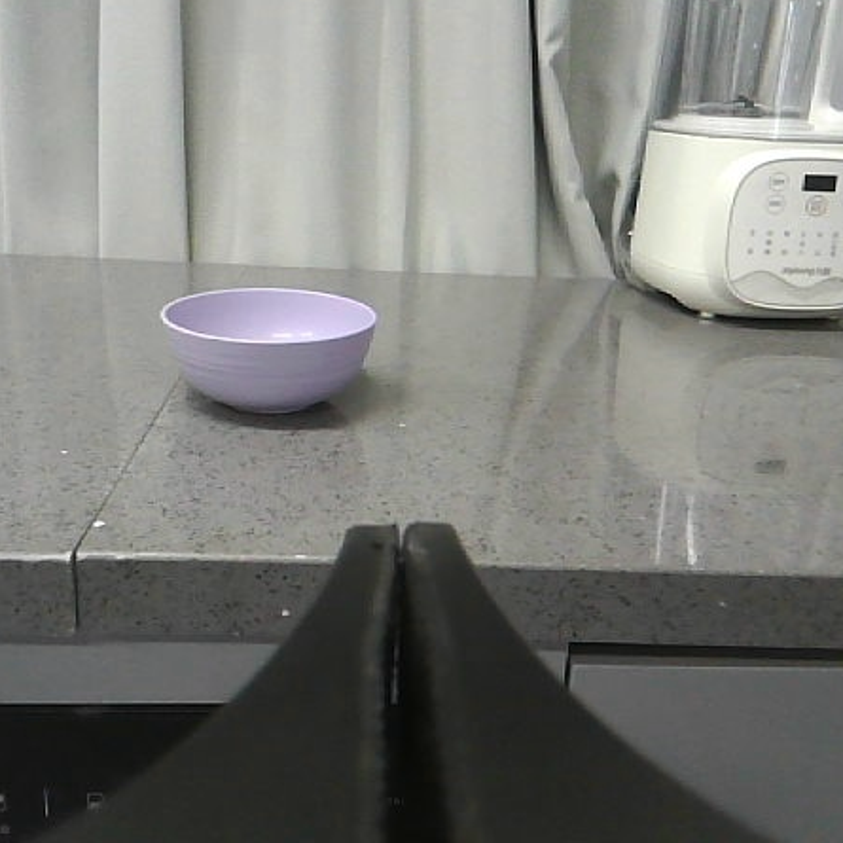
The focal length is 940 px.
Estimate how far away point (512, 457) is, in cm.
53.9
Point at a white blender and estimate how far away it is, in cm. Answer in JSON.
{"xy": [760, 218], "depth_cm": 81.6}
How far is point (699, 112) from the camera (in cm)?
92.1
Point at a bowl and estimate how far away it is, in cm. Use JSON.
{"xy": [260, 349], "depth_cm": 52.9}
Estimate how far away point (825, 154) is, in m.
0.809
